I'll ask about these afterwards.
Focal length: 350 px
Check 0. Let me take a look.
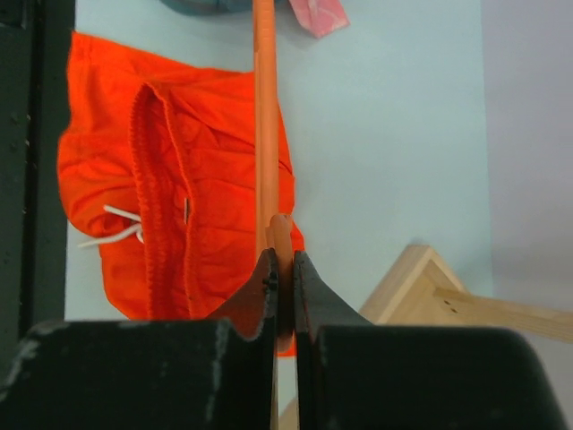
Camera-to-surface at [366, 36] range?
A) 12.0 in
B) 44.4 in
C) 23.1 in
C

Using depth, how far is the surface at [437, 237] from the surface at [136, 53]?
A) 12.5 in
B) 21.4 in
B

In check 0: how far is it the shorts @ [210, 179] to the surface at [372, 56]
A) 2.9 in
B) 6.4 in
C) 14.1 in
C

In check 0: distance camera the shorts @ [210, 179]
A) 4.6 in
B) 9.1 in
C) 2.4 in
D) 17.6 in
D

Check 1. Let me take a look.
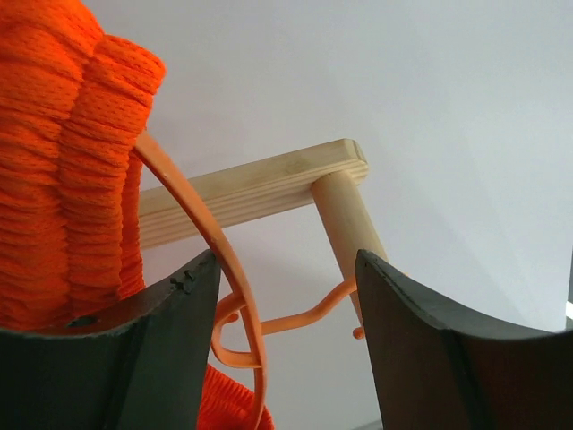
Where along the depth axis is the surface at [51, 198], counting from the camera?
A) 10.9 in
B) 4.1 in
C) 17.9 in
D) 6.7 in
B

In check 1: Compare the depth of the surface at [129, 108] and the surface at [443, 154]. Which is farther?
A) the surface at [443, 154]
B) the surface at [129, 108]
A

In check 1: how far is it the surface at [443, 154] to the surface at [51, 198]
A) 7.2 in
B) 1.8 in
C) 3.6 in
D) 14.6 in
D

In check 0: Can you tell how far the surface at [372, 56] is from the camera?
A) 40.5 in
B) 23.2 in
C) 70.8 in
B

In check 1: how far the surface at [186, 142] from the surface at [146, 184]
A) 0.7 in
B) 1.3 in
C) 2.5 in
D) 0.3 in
C

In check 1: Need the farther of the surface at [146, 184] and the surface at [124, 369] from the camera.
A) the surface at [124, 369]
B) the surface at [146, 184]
B

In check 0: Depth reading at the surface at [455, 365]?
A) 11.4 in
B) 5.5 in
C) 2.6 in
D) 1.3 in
D

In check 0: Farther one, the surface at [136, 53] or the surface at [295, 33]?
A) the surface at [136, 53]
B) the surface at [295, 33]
B

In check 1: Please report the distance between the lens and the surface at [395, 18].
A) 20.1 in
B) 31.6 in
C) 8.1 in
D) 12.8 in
D

